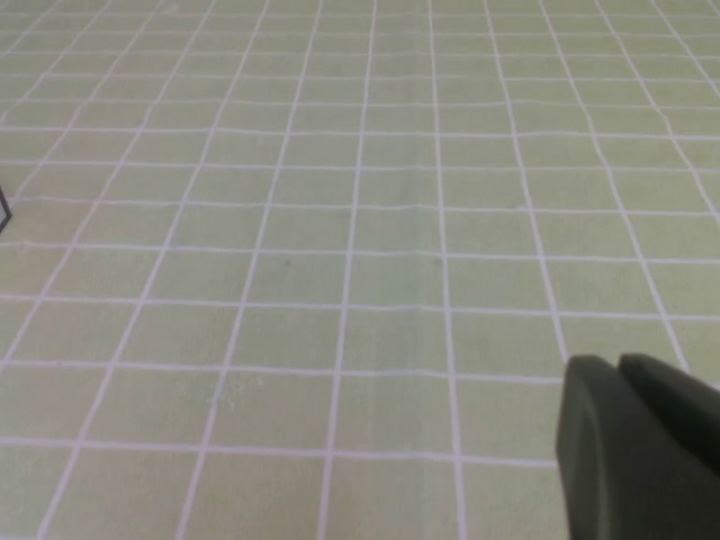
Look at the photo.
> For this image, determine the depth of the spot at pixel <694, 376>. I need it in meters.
Its depth is about 0.288 meters.
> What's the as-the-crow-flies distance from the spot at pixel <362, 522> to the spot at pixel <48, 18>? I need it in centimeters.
Close to 57.0 centimeters.
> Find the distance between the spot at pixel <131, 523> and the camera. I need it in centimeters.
The camera is 24.2 centimeters from the spot at pixel <131, 523>.
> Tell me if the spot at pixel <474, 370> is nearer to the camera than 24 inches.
Yes.
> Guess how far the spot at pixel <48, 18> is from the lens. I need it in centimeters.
Looks like 61.8 centimeters.
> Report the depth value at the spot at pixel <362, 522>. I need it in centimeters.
I'd estimate 24.0 centimeters.
